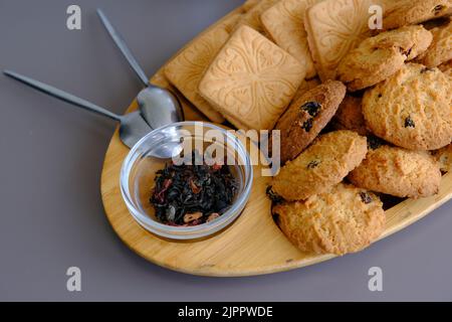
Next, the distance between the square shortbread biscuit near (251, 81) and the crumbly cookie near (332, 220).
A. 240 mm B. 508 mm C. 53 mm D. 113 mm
D
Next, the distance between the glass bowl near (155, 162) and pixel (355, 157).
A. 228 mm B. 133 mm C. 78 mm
B
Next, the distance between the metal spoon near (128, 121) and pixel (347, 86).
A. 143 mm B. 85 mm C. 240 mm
A
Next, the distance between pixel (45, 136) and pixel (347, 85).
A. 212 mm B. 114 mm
A
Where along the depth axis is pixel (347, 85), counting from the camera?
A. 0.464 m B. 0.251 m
A
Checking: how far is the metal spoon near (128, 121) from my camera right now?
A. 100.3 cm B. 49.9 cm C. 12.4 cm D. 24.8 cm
B
